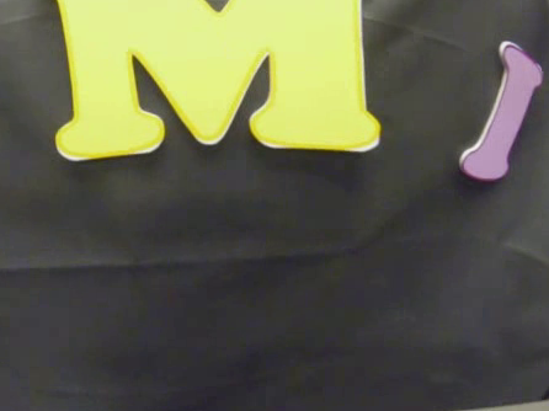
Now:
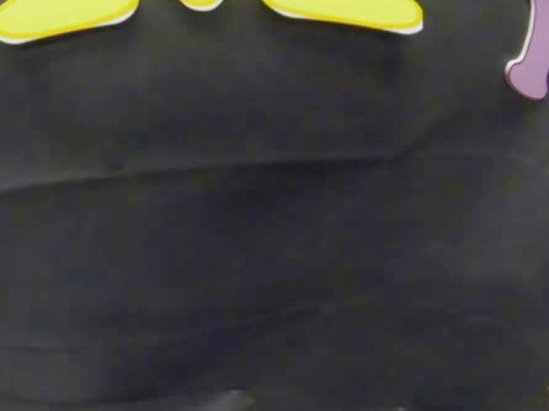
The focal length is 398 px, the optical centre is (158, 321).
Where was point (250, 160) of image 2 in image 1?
[239, 256]
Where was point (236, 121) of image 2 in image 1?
[230, 227]
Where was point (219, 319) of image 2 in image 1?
[211, 376]
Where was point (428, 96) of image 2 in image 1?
[387, 197]
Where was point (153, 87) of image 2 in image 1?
[169, 201]
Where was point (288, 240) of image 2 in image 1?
[268, 316]
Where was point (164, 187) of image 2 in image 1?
[172, 275]
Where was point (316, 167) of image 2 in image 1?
[291, 261]
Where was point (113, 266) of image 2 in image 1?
[129, 331]
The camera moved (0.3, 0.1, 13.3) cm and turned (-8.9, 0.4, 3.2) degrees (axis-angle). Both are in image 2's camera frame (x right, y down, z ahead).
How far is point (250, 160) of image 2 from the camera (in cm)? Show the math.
Same point in image 1: (239, 256)
Lens distortion: too large to triangulate
Depth ≈ 35.6 cm
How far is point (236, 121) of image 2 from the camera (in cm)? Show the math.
Same point in image 1: (230, 227)
Lens distortion: too large to triangulate
Depth ≈ 31.8 cm
